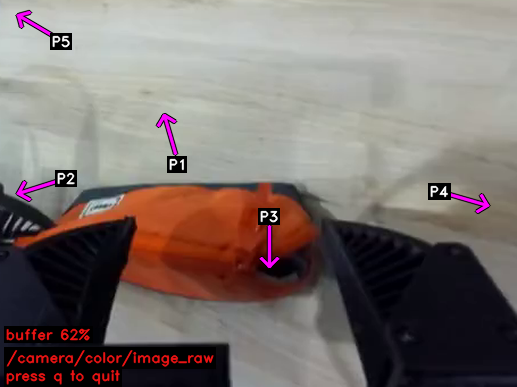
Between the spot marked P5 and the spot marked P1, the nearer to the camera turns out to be the spot marked P1.
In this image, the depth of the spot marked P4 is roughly 27.1 cm.
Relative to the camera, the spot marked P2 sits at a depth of 42.9 cm.
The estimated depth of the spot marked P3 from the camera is 25.2 cm.
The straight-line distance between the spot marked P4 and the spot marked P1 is 25.5 cm.
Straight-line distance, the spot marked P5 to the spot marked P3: 40.9 cm.
